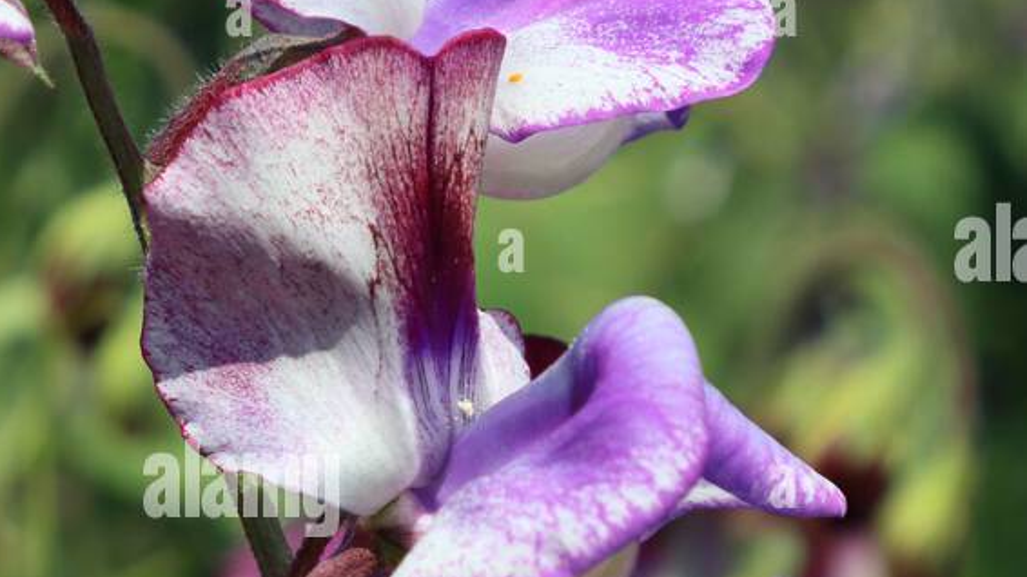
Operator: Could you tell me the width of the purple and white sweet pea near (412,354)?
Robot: Maybe 1.3in.
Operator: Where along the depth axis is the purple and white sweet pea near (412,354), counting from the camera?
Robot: Roughly 9.3in from the viewpoint.
